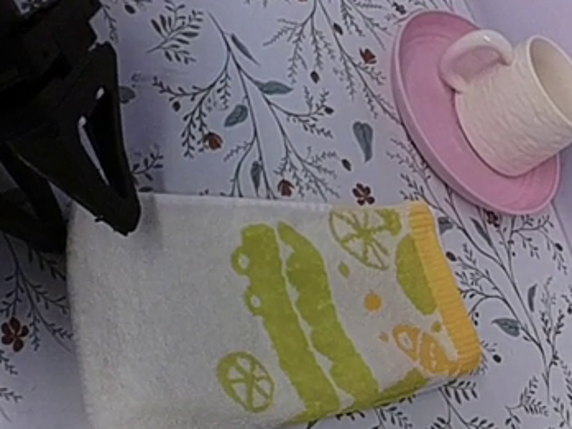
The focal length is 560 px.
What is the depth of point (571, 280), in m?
0.485
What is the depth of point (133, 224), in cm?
23.6
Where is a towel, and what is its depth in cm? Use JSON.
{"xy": [239, 318], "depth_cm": 27.8}
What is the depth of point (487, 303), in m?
0.406
